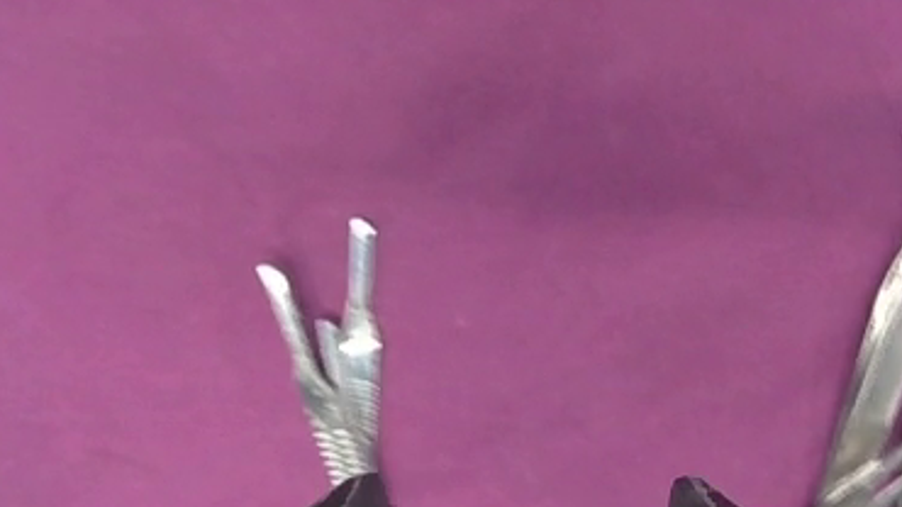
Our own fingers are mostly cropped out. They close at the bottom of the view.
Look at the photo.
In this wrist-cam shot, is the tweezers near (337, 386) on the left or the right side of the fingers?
left

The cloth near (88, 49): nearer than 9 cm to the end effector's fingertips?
no

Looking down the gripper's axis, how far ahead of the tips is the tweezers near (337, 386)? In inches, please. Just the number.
2.8

